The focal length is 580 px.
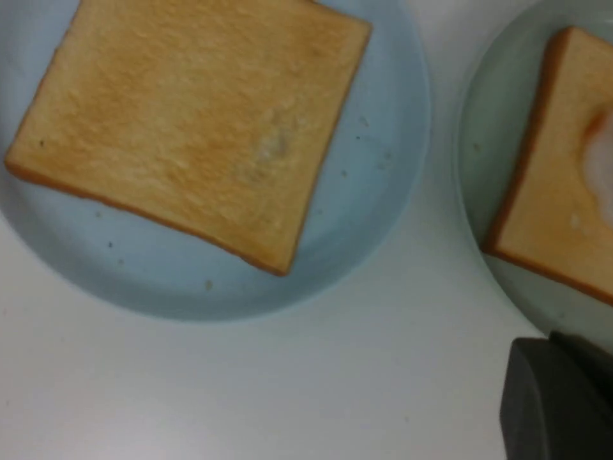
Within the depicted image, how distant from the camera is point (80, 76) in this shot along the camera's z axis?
0.231 metres

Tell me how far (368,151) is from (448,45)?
0.070 meters

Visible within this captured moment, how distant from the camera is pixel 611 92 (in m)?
0.262

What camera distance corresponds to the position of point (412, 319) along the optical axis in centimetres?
25.5

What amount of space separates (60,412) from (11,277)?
0.058 meters

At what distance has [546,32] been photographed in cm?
28.0

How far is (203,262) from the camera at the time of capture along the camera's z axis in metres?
0.244

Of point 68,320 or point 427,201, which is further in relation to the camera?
point 427,201

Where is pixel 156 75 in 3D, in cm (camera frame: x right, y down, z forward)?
(-6.0, -6.2, 23.5)

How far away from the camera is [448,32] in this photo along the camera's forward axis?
280 millimetres

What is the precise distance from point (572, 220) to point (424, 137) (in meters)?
0.074

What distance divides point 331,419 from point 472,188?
0.121 meters

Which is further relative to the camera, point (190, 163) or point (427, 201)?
point (427, 201)

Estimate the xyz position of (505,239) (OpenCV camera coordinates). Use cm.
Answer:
(8.5, 0.4, 24.5)

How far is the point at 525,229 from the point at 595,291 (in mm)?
41

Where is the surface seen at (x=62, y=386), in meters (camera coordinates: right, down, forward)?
(-0.097, 0.062, 0.233)

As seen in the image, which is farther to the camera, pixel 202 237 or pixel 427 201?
pixel 427 201

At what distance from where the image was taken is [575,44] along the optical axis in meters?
0.264

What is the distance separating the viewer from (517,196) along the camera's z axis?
0.819ft

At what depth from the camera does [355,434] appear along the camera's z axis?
244 mm

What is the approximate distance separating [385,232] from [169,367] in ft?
0.345
